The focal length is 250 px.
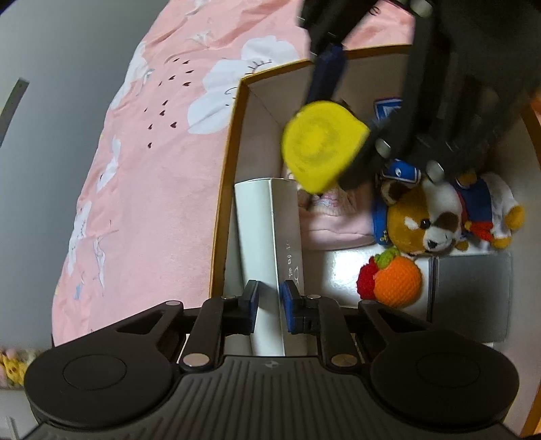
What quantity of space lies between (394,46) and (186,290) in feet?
0.79

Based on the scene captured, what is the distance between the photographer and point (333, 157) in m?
0.12

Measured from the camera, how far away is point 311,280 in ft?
0.61

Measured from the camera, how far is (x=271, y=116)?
186 millimetres

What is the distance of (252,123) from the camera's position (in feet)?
0.54

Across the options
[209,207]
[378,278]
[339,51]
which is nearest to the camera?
[339,51]

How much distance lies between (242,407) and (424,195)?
13.9 centimetres

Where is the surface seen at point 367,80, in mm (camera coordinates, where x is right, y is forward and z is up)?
(61, 138, 92)

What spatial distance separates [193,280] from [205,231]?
0.04 m

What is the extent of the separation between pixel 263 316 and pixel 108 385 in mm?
99

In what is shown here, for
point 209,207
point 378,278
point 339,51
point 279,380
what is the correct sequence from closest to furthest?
point 279,380 → point 339,51 → point 378,278 → point 209,207

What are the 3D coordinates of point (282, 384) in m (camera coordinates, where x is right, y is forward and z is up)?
(0.002, 0.049, -0.038)

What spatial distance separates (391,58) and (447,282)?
0.15 meters

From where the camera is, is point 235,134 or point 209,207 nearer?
point 235,134

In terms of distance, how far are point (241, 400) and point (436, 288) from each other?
5.77 inches

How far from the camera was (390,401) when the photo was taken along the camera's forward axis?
39mm

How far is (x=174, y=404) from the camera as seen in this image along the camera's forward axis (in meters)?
0.04

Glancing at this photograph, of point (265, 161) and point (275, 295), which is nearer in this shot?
point (275, 295)

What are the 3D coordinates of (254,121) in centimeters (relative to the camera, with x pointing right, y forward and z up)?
(-1.4, 16.6, 6.9)

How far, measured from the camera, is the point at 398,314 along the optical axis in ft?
0.26

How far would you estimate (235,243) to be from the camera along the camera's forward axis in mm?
143

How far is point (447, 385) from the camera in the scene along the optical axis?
3.9 cm

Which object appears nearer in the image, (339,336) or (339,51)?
(339,336)
